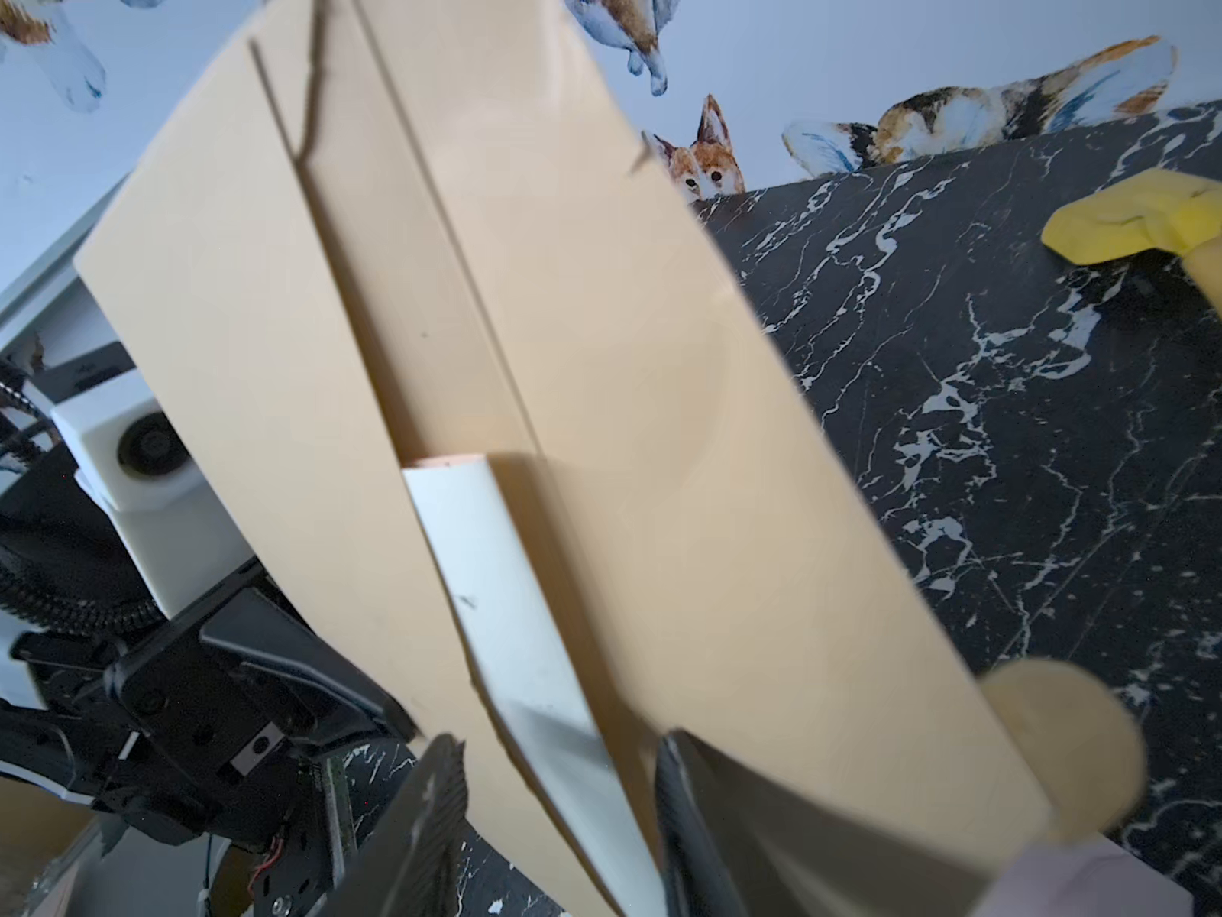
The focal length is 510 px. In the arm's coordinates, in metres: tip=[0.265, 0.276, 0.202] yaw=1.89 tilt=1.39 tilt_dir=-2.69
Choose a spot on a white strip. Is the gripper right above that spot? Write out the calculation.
White strip: pixel (510, 620)
Where the gripper would land: (585, 771)
Offset right in the image ≈ 0.003 m
Offset up in the image ≈ 0.015 m
Image right, in the arm's axes = (cos(yaw), sin(yaw)) = (cos(1.89), sin(1.89)) = (-0.314, 0.949)
Image up, in the arm's axes = (-sin(yaw), cos(yaw)) = (-0.949, -0.314)
Move = offset right × image right + offset up × image up = 0.003 × (-0.314, 0.949) + 0.015 × (-0.949, -0.314) = (-0.015, -0.002) m
Goal = tip + move = (0.265, 0.276) + (-0.015, -0.002) = (0.250, 0.274) m
Length of the move = √((-0.015)² + (-0.002)²) = 0.015 m
Lined up (within 0.02 m)? 0.015 < 0.02, so yes
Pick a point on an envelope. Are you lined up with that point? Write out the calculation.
Envelope: pixel (603, 319)
Where the gripper would land: (585, 771)
Offset right in the image ≈ 0.046 m
Offset up in the image ≈ 0.018 m
Image right, in the arm's axes = (cos(yaw), sin(yaw)) = (cos(1.89), sin(1.89)) = (-0.314, 0.949)
Image up, in the arm's axes = (-sin(yaw), cos(yaw)) = (-0.949, -0.314)
Move = offset right × image right + offset up × image up = 0.046 × (-0.314, 0.949) + 0.018 × (-0.949, -0.314) = (-0.032, 0.038) m
Goal = tip + move = (0.265, 0.276) + (-0.032, 0.038) = (0.233, 0.314) m
Length of the move = √((-0.032)² + 0.038²) = 0.050 m
Lined up (within 0.02 m)? 0.050 ≥ 0.02, so no
